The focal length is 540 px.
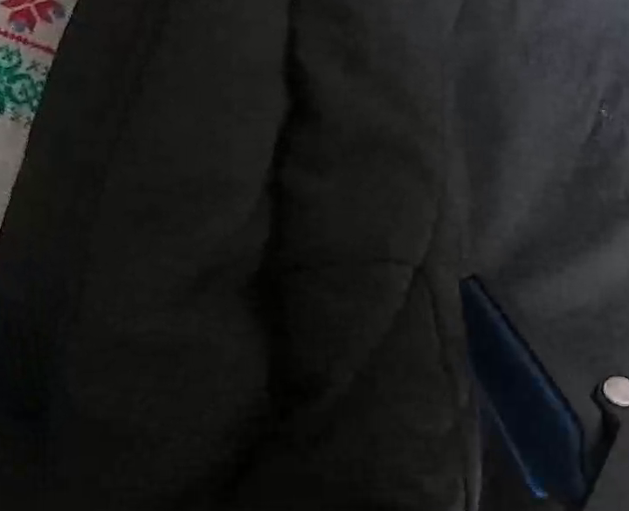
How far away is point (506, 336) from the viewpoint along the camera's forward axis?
0.312ft

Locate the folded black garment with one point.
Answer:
[338,106]

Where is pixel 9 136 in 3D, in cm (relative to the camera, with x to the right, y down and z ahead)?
(-6.5, -2.3, 9.9)

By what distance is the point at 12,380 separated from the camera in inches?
3.33

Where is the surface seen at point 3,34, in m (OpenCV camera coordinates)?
(-0.069, -0.047, 0.098)

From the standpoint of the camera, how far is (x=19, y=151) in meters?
0.101

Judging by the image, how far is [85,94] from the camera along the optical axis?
0.098 meters

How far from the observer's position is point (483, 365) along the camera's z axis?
101mm

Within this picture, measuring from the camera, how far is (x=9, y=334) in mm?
86

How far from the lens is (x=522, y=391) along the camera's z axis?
8.8 cm

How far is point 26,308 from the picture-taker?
0.290 feet
